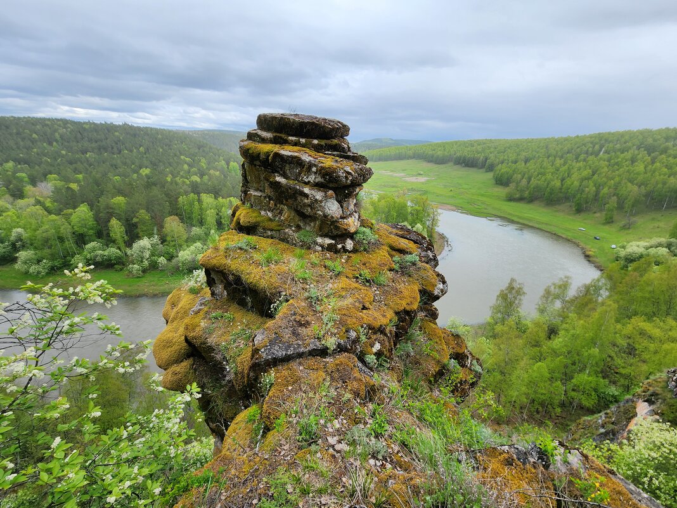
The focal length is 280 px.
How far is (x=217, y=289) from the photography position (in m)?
11.1

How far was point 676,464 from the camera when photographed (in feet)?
32.8

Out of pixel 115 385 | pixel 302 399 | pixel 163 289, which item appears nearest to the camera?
pixel 302 399

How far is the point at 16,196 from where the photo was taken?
254ft

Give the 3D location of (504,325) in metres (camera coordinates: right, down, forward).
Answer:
(19.25, 8.29, 32.78)

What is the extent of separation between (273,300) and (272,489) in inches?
218

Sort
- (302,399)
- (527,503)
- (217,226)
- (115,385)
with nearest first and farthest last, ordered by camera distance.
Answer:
1. (527,503)
2. (302,399)
3. (115,385)
4. (217,226)

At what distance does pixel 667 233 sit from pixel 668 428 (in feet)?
266

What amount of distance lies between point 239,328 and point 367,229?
672 cm

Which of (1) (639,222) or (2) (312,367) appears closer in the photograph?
(2) (312,367)

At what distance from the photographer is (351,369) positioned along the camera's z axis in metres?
6.90

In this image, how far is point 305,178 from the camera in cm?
1150

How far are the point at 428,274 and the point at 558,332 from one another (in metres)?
28.1

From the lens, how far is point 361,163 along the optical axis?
1364cm

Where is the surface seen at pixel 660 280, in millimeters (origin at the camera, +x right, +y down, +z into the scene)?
(33693, 2717, 29625)

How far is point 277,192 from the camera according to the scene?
12.5m

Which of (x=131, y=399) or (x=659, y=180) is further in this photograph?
(x=659, y=180)

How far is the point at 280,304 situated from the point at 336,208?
4629 mm

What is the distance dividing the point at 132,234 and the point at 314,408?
67482 millimetres

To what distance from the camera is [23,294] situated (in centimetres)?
4456

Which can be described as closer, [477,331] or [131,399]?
[131,399]

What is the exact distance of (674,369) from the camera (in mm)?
16062

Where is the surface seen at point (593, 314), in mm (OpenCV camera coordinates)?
(24386, 5831, 27156)
